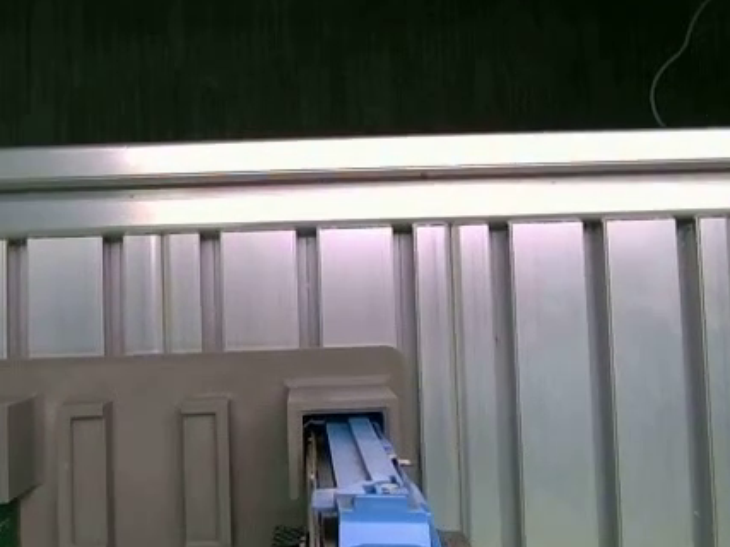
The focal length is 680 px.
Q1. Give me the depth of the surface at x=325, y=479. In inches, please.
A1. around 7.4 inches

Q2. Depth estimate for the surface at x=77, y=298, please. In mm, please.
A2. around 267 millimetres

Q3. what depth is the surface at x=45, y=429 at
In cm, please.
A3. around 25.4 centimetres

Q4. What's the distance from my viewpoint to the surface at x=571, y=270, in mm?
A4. around 286 millimetres

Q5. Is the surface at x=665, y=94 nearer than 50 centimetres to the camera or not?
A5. no

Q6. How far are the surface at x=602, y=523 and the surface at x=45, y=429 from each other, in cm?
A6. around 22.6 centimetres

